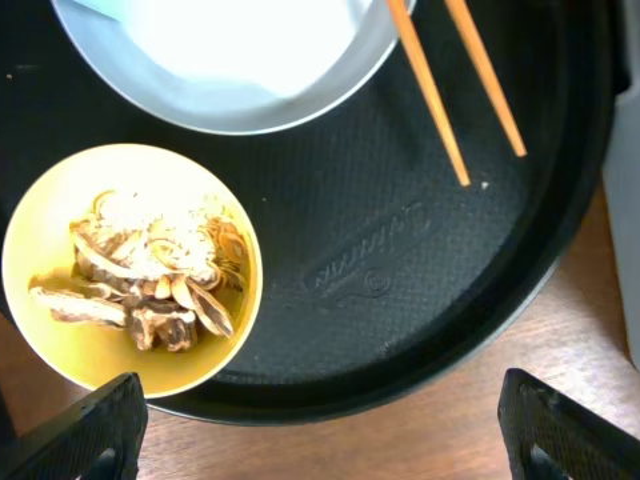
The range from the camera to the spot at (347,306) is 0.25 meters.
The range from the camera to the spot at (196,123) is 0.22 meters.
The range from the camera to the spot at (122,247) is 0.22 meters.
